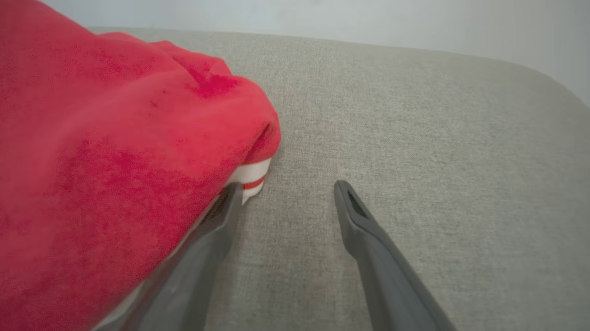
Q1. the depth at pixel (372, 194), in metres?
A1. ~0.121 m

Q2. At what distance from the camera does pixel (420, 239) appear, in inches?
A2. ~4.2 in

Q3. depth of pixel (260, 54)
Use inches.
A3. ~8.5 in

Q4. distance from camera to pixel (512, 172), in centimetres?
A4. ~13.6 cm

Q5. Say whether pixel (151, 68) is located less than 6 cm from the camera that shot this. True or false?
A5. False

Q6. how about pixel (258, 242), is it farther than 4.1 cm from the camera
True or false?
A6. True

